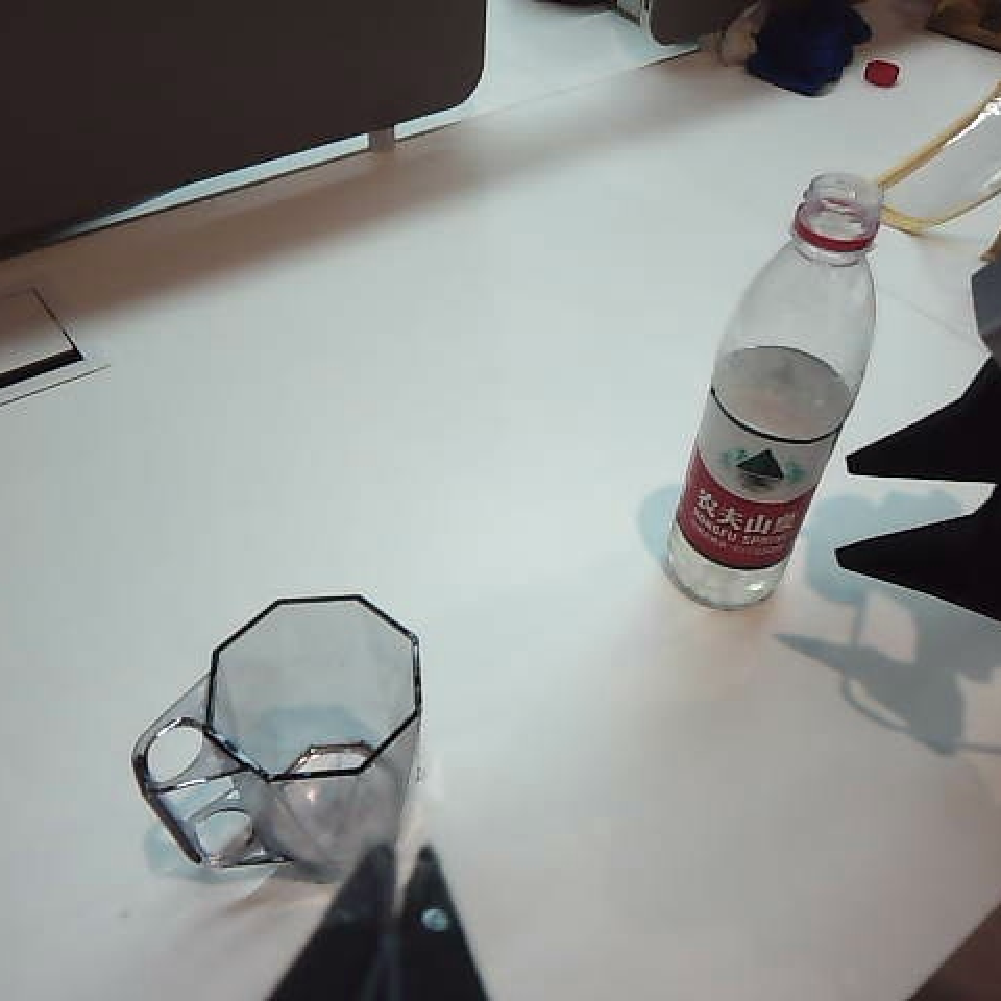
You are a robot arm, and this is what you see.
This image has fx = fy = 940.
With the camera held level facing south, which way from centre lies the bottle near column 791, row 363, west or east? Return JSON. -> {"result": "west"}
Cropping away the lower part of the picture bit by bit, which of the bottle near column 791, row 363 or the small red cap near column 883, row 74 is the last to remain? Return JSON. -> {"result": "the small red cap"}
Suppose the picture is shown in a mirror. Does the bottle near column 791, row 363 then appear on the right? Return JSON. -> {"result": "no"}
Sorting the bottle near column 791, row 363 and the small red cap near column 883, row 74 by pixel row counted from the top, smallest first, which ends up first in the list: the bottle near column 791, row 363 or the small red cap near column 883, row 74? Return JSON. -> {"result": "the small red cap"}
